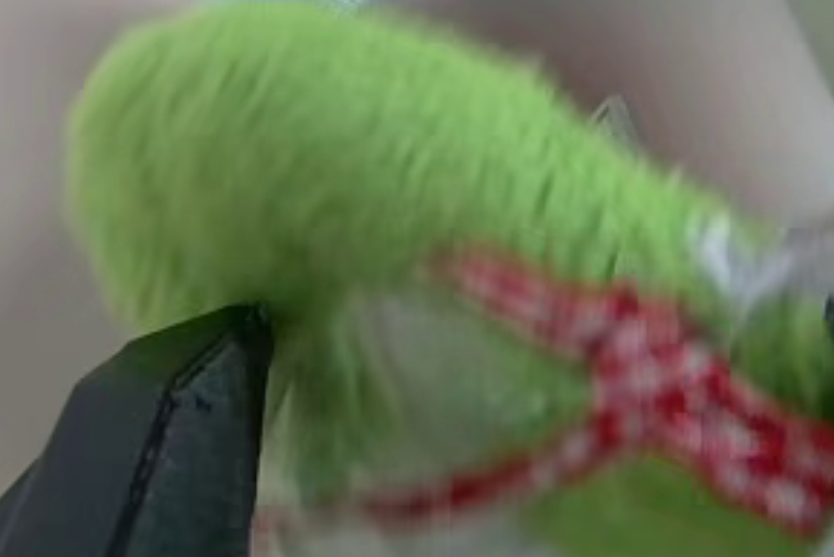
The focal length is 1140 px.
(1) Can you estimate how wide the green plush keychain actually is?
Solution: roughly 42 millimeters
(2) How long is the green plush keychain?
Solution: roughly 73 millimeters
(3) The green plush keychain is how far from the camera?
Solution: roughly 90 millimeters
